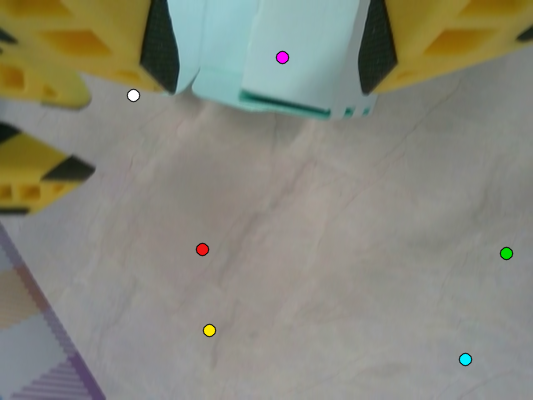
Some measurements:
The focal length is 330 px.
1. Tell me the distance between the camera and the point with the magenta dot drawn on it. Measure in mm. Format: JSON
{"result_mm": 123}
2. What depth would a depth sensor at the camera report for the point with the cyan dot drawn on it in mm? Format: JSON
{"result_mm": 215}
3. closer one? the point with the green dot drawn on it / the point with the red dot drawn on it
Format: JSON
{"result": "point with the green dot drawn on it"}
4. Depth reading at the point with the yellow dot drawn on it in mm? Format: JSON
{"result_mm": 327}
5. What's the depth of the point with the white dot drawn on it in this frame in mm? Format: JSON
{"result_mm": 304}
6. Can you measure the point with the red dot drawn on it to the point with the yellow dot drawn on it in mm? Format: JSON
{"result_mm": 87}
